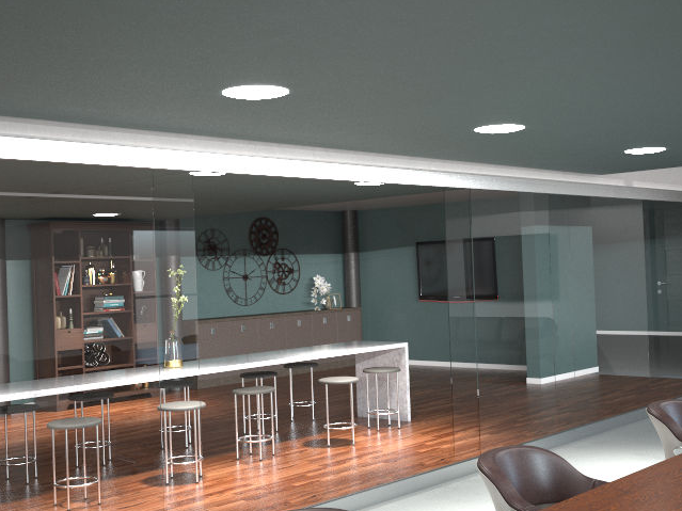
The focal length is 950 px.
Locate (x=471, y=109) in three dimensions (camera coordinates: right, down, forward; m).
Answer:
(0.56, -0.63, 4.03)

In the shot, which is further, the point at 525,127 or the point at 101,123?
the point at 525,127

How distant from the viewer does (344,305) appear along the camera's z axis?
1388 cm

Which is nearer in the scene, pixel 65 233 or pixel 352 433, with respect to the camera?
pixel 65 233

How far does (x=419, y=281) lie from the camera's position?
1300 centimetres

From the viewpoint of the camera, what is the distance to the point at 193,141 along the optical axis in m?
4.53

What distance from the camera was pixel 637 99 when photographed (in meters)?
3.93

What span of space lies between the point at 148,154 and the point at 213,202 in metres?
4.30

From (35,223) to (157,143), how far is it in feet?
2.24

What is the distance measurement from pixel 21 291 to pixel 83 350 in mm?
388

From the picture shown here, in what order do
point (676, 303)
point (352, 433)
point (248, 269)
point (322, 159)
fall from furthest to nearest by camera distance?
point (248, 269)
point (676, 303)
point (352, 433)
point (322, 159)

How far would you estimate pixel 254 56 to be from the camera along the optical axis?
2905 mm

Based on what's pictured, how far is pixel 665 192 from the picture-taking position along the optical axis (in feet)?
27.7

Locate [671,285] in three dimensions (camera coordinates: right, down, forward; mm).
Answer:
(3004, 271, 8521)

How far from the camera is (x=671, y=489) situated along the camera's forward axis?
8.79 ft

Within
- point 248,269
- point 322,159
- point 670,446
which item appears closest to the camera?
point 670,446

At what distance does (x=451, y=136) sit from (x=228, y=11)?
2.59 metres

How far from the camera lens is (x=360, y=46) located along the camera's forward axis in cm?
282

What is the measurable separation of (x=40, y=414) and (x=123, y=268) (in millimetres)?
742

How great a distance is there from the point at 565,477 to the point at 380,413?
16.1ft

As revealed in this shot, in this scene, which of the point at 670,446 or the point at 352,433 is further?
the point at 352,433

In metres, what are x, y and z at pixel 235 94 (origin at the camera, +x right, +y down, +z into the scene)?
(-0.38, -0.59, 3.45)

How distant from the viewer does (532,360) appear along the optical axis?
6.78m
